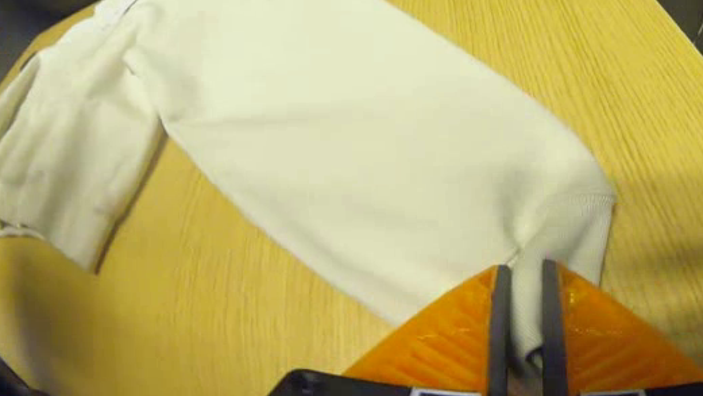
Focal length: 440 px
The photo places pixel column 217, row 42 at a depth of 0.334 m.
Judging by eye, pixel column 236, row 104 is 0.278 m from the camera.
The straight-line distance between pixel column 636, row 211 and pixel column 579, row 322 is 0.070 m.
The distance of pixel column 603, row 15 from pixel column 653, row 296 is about 0.194 m.
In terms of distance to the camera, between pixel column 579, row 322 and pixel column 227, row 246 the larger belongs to pixel column 227, row 246.
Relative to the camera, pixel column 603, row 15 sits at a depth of 0.204 m.
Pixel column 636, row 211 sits 0.142 m from the camera.
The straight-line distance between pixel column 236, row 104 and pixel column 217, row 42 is 0.099 m.
